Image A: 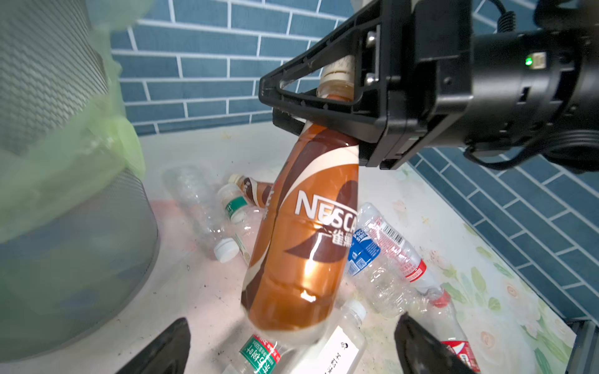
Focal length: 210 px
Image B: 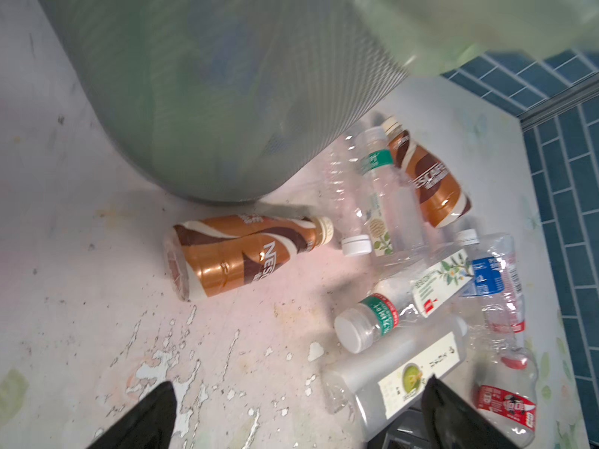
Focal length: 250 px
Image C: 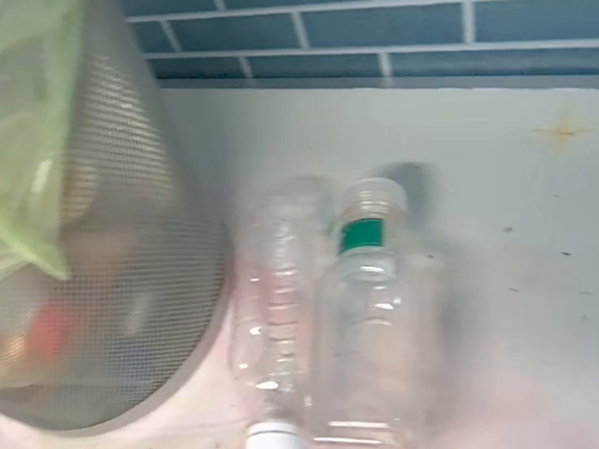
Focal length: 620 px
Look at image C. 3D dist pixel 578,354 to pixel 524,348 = 1 inch
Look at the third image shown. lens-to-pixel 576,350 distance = 14 inches
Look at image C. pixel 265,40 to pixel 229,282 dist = 9 inches
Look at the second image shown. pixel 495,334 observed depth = 15 inches
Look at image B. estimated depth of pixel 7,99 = 8 inches
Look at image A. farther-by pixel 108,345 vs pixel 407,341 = 6 inches
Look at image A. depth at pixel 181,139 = 17 inches
